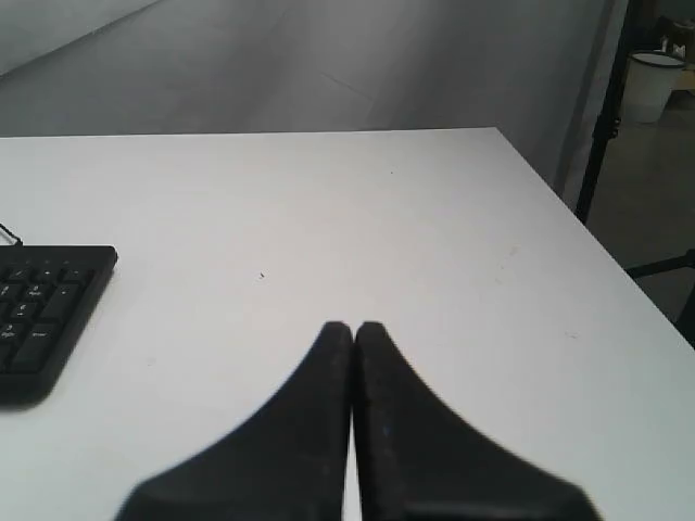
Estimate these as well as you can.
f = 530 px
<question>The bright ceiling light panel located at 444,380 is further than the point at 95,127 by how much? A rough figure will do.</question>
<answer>Can't see any bright ceiling light panel</answer>
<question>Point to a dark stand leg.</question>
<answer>603,121</answer>
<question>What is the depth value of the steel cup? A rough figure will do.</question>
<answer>No steel cup in this image</answer>
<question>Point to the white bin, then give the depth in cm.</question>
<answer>657,81, 295 centimeters</answer>
